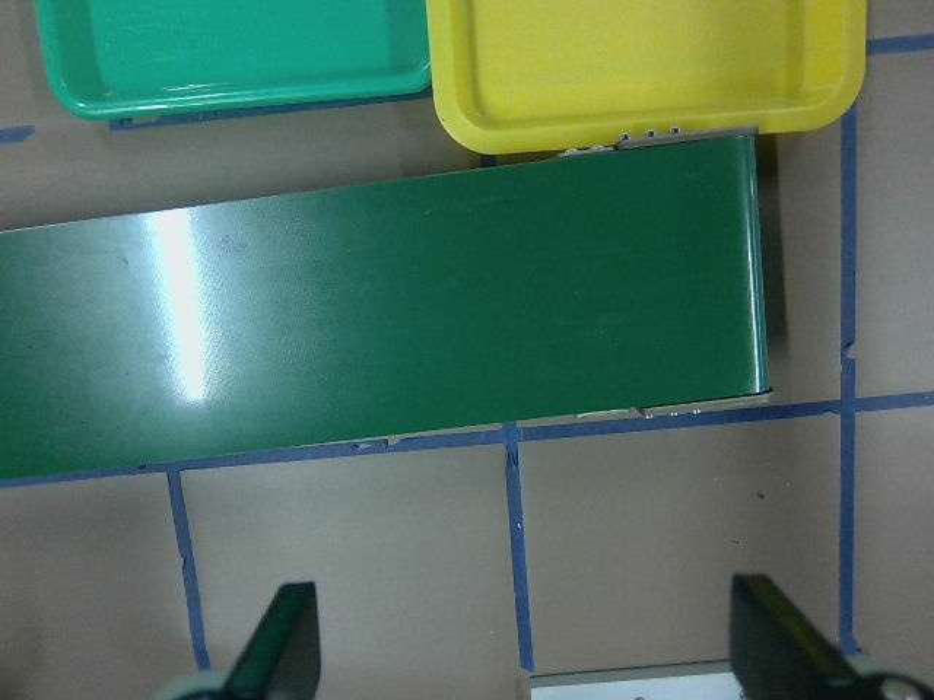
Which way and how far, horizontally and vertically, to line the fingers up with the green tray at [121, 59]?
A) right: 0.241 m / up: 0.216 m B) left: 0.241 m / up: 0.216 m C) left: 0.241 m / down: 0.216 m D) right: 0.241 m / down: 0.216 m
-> B
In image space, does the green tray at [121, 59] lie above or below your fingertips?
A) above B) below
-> A
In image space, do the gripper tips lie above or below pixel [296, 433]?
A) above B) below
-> B
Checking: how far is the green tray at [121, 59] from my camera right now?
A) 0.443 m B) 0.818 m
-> A
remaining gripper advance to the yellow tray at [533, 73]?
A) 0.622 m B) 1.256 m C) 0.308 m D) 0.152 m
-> C
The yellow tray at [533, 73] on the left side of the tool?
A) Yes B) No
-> B
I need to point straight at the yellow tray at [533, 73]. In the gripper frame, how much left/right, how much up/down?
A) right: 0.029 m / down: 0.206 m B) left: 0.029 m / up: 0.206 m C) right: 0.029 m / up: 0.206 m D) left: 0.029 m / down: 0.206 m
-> C
